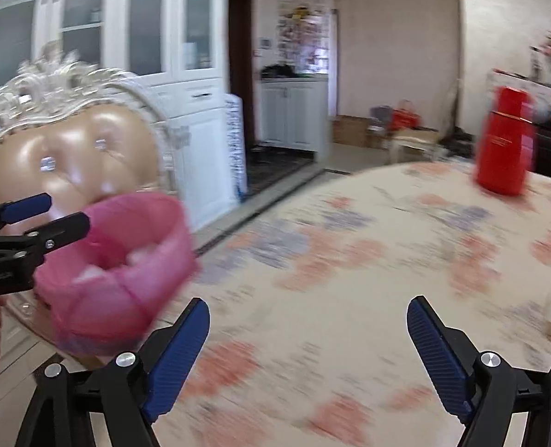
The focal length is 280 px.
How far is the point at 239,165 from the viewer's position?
90.03 inches

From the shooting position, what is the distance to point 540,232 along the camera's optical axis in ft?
1.06

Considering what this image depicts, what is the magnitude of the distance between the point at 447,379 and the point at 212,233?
1930mm

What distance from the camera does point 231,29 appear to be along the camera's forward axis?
8.760 ft

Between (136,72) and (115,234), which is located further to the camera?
(136,72)

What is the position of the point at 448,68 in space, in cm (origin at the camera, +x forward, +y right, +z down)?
(280.1, 219.3, -206.7)

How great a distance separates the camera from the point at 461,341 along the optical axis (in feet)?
0.23

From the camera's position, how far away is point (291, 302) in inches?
10.35

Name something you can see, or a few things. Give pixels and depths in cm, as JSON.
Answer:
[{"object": "ornate tan leather chair", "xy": [72, 159], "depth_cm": 38.8}, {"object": "red thermos", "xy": [507, 145], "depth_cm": 42.3}, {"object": "floral tablecloth", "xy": [353, 255], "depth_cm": 32.2}]

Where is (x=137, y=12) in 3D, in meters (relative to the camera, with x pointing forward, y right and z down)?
(1.068, -0.781, -1.115)

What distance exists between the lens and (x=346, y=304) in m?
0.26

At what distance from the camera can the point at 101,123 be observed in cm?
45.1

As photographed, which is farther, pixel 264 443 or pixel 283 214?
pixel 283 214

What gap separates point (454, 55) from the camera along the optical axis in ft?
8.74

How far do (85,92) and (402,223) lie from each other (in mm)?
640

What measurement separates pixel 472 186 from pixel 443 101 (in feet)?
11.41

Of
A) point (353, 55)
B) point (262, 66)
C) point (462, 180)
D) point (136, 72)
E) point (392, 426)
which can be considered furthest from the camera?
point (353, 55)

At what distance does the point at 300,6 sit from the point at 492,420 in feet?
12.51
